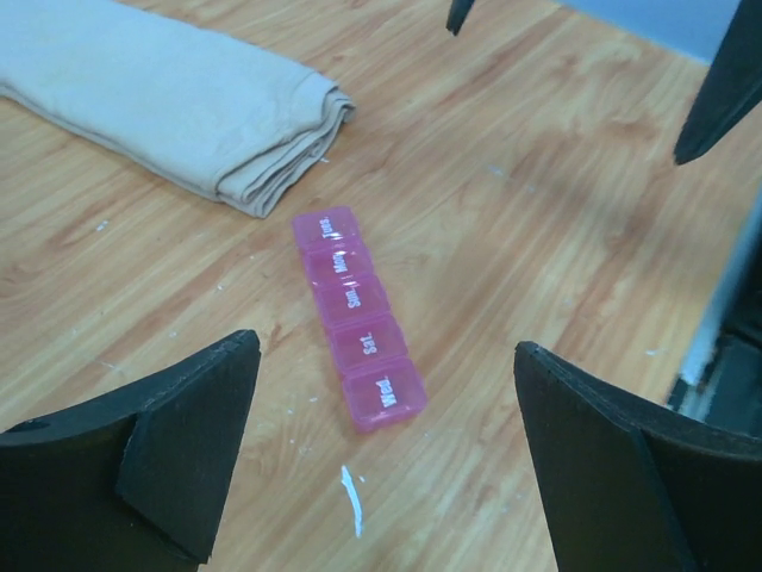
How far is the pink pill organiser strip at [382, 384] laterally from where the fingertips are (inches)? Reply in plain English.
Measured sideways from the fingers, the position of the pink pill organiser strip is 0.1 inches left.

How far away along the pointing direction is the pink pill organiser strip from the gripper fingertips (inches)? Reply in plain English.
The pink pill organiser strip lies ahead of the gripper tips, along the gripper axis, by 1.4 inches.

